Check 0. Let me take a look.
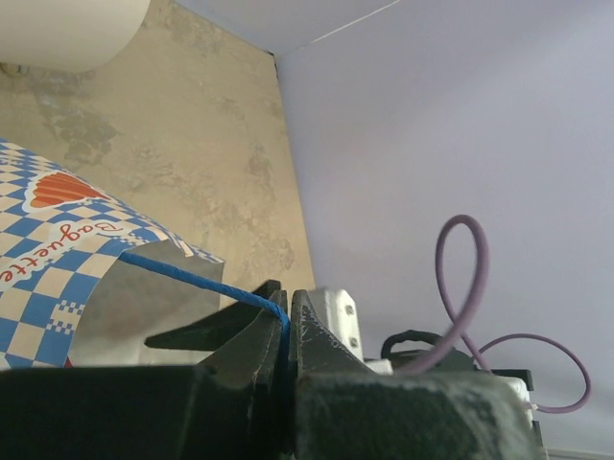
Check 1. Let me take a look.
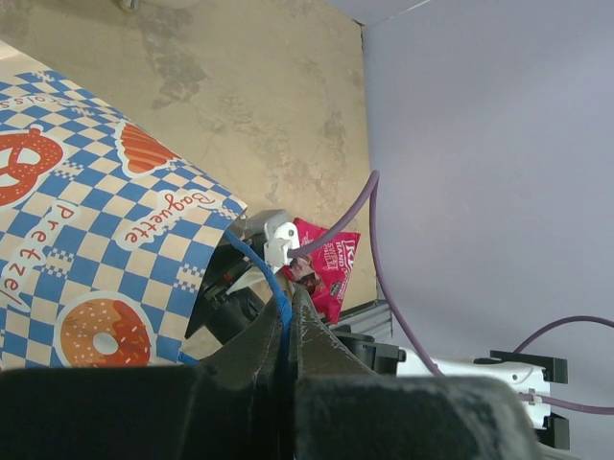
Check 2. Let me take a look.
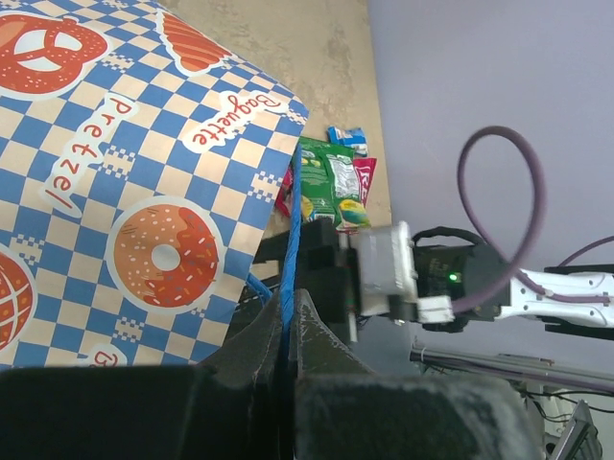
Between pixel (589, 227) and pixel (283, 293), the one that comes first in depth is pixel (283, 293).
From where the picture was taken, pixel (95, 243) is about 5.9in away.
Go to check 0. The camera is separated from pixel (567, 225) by 28.5in.
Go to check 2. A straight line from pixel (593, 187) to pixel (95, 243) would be 32.5in long.
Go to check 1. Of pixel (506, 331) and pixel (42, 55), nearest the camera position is pixel (42, 55).
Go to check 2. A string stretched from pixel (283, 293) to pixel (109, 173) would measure 3.4in.
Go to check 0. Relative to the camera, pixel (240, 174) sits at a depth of 30.6in.
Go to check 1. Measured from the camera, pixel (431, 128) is 35.6in away.
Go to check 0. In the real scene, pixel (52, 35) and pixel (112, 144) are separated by 8.6in, point to point.
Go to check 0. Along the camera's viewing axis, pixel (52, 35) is 12.9in out.
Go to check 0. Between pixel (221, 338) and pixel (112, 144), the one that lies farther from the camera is pixel (112, 144).
